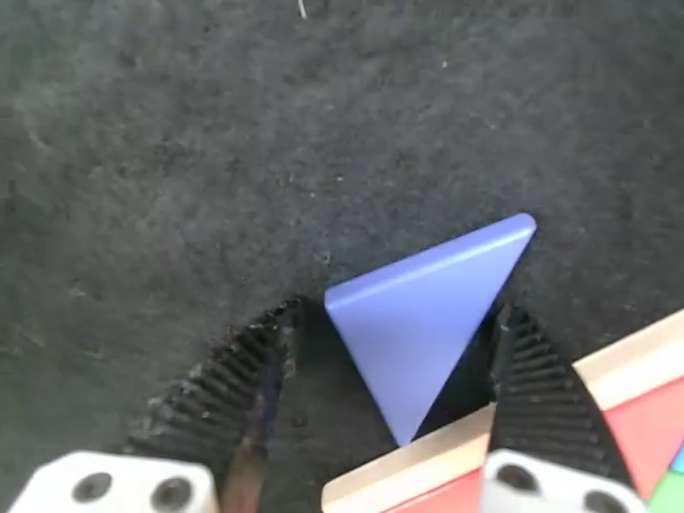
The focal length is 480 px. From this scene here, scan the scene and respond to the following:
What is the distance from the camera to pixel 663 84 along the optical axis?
9.7cm

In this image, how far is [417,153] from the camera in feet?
0.341

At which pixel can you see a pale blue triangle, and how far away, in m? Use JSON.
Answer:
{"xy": [438, 282], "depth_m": 0.112}

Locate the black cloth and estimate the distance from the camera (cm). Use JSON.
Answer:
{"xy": [161, 128], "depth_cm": 10.3}

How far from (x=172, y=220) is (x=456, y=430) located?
9.1 centimetres

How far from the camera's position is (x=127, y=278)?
0.389 feet

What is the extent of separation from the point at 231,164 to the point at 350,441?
85 mm

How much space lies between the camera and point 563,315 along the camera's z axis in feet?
0.391

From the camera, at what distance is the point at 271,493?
5.83 inches

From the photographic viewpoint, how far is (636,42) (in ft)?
0.308

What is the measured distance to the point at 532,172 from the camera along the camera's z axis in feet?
0.344

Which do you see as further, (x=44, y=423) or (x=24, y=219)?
(x=44, y=423)

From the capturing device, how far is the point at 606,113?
3.91 inches

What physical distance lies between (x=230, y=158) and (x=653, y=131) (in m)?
0.089

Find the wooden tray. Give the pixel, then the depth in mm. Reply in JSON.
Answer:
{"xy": [428, 470], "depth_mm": 131}

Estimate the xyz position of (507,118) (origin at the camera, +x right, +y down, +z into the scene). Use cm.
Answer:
(3.5, -2.7, 10.0)

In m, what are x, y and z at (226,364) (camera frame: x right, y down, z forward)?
(-0.023, 0.024, 0.102)

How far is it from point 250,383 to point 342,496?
0.200 feet

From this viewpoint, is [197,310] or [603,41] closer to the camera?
[603,41]

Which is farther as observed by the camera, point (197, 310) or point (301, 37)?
point (197, 310)
